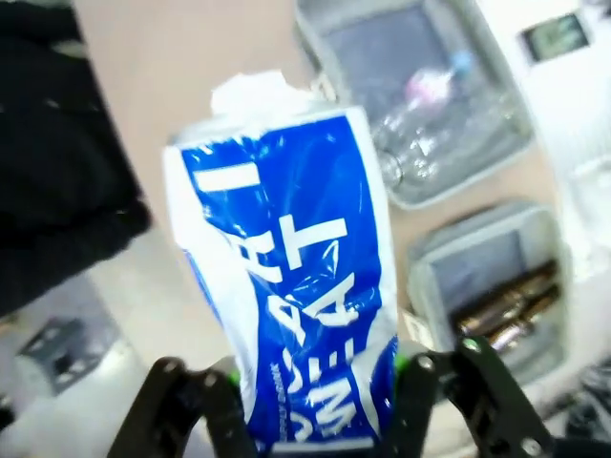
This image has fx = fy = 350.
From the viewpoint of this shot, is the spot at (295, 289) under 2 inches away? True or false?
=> false
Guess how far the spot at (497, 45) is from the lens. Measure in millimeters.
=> 336
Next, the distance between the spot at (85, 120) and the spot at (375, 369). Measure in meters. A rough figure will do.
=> 0.57
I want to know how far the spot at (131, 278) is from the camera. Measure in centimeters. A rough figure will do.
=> 152
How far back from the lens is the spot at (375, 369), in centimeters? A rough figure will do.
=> 10
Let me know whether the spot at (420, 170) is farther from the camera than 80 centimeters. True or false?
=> false
